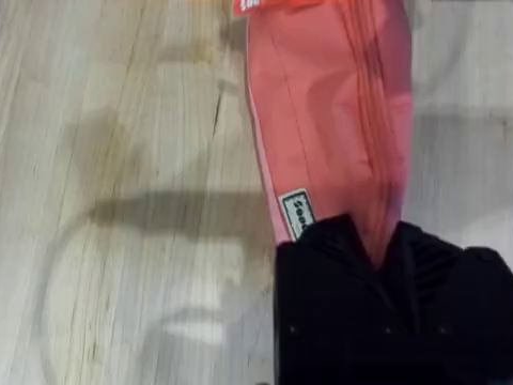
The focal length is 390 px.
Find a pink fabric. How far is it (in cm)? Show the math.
Position in the image: (329, 118)
Edges: (255, 131), (410, 131)
Span in pixels = 410 - 255 = 155 px
True span ≈ 8.0 cm
Distance = focal length × true span / span in pixels = 390 × 8.0 / 155 = 20.1 cm
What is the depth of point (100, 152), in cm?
26.4
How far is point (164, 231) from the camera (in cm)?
26.0
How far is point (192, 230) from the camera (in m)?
0.262
